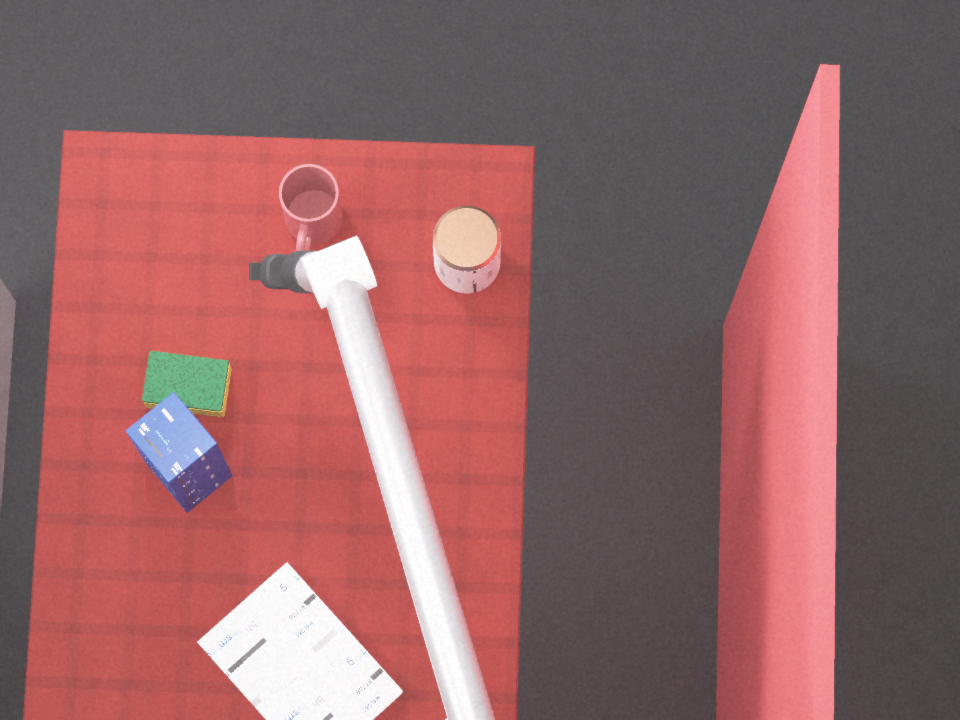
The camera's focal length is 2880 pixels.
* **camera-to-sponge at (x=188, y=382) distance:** 10.4 feet
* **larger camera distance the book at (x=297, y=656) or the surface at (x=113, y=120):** The surface at (x=113, y=120)
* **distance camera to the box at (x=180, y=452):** 9.8 feet
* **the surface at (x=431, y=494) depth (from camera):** 10.4 feet
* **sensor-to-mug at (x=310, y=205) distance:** 10.6 feet
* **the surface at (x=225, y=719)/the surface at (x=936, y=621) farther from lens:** The surface at (x=936, y=621)
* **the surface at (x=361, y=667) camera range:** 10.2 feet
